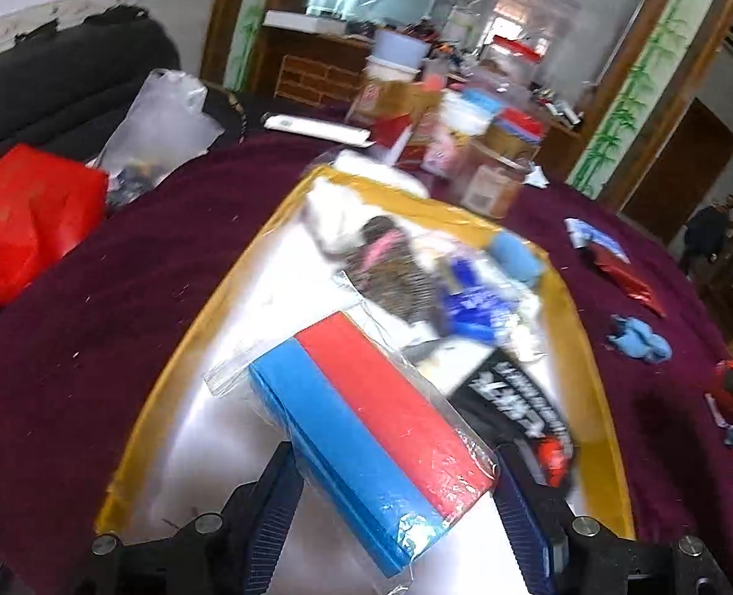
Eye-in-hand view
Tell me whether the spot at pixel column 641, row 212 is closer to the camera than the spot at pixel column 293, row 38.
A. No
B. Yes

A.

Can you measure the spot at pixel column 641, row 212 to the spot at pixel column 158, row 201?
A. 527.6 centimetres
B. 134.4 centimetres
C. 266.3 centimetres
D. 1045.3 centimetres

A.

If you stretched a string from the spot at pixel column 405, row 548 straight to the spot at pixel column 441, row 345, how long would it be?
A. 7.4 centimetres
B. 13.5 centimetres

B.

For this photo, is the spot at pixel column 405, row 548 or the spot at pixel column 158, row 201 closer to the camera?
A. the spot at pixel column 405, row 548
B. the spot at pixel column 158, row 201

A.

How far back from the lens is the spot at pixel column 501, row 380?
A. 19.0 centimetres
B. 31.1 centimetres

A.

